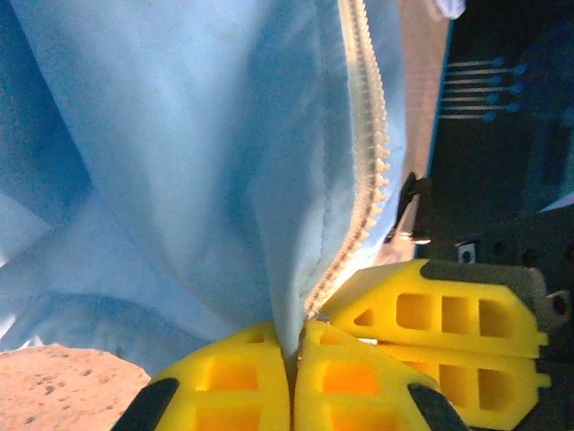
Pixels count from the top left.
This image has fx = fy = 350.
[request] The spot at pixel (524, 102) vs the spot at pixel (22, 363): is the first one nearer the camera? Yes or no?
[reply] no
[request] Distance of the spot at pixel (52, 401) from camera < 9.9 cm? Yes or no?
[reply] no
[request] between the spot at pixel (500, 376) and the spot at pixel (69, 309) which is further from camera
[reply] the spot at pixel (69, 309)
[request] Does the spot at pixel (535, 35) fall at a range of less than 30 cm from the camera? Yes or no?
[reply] no
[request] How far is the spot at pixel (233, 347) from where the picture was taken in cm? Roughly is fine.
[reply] ~8 cm
